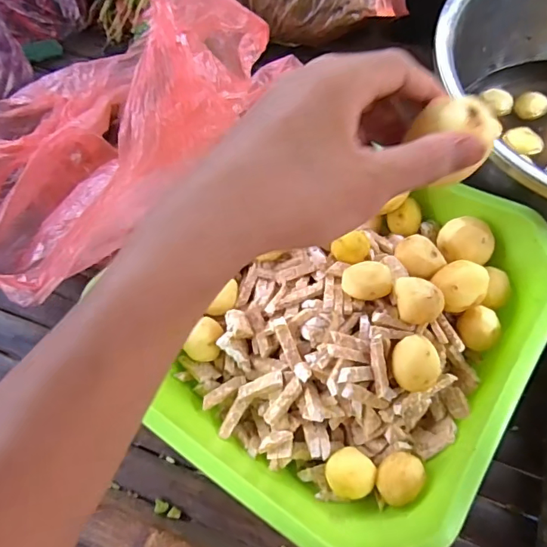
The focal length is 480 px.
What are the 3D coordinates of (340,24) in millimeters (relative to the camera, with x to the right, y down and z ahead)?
(73, -261, 518)

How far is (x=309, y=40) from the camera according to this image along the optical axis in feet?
1.808

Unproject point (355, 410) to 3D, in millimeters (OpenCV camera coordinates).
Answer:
(56, 93, 316)

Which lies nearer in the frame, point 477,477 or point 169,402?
point 477,477

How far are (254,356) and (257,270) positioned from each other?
7.0cm

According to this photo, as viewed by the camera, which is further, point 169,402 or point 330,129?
point 169,402

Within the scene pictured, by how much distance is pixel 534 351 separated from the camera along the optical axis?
1.008ft

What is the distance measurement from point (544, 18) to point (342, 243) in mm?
345

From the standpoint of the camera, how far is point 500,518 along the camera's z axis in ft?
1.098

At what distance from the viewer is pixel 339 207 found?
191 mm

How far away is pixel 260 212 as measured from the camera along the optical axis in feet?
0.590

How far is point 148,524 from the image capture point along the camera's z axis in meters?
0.344

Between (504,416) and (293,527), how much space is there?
0.147 m

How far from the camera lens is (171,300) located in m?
0.177

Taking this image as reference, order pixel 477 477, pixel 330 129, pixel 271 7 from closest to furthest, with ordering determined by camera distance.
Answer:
pixel 330 129, pixel 477 477, pixel 271 7

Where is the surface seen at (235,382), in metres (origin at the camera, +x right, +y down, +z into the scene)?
(-0.027, 0.082, 0.353)

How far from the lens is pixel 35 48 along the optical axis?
1.995 feet

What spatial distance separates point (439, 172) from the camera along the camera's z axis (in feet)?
0.677

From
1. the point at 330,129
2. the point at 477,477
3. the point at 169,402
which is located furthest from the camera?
the point at 169,402

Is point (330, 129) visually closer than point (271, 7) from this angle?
Yes

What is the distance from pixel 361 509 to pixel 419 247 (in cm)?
18.5

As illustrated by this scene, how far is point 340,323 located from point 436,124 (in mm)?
152

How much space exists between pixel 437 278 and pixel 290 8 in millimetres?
350
